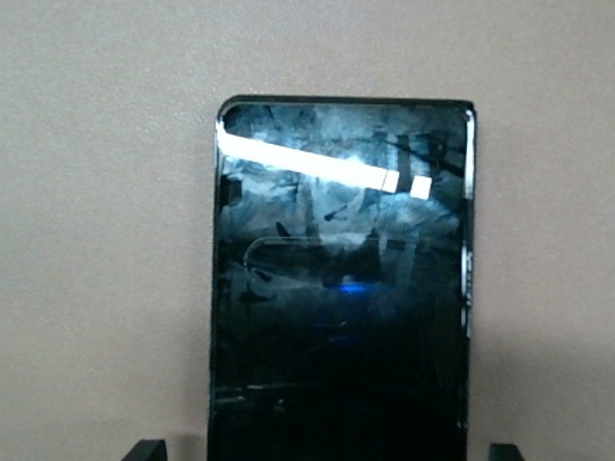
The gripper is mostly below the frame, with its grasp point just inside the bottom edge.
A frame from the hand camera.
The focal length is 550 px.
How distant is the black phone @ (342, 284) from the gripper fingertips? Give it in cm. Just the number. 5.5
